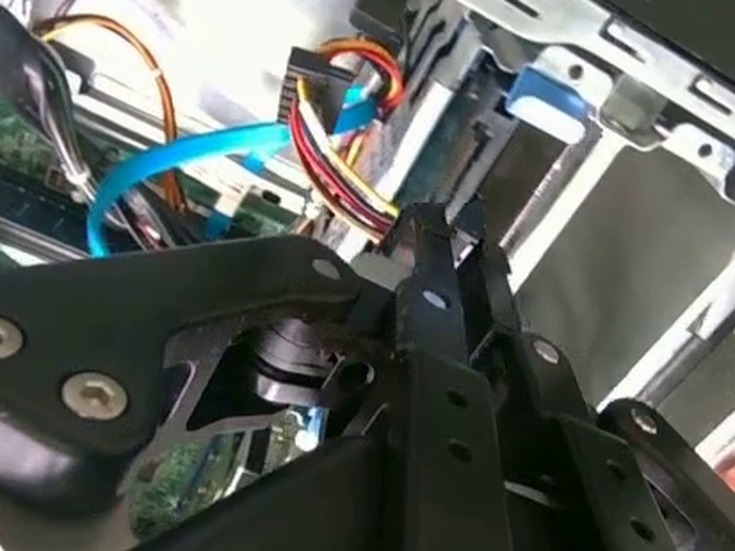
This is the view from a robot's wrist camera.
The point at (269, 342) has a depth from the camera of 10.8 centimetres.
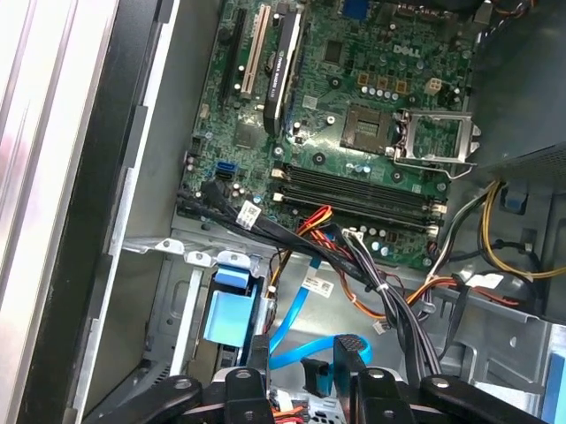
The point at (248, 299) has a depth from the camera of 18.5 centimetres.
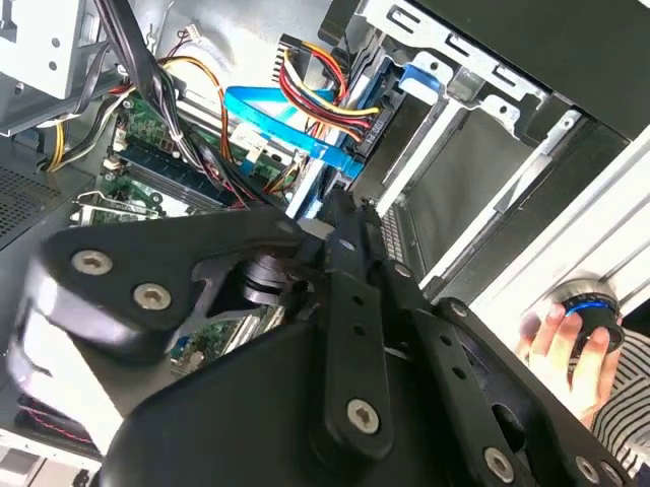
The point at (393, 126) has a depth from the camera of 18.4 centimetres.
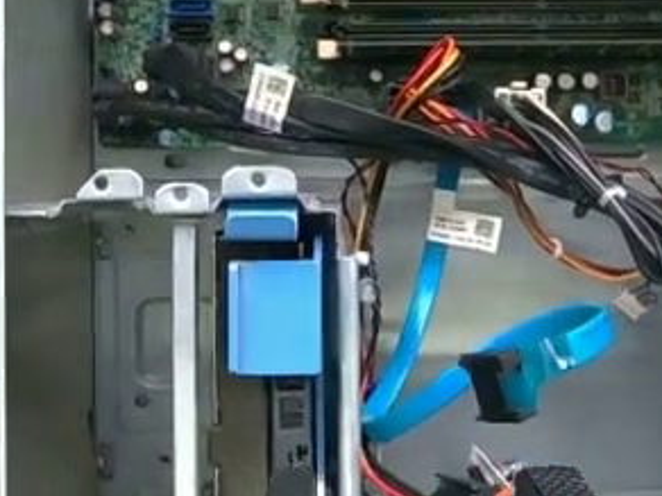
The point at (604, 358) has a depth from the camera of 36.8 centimetres.
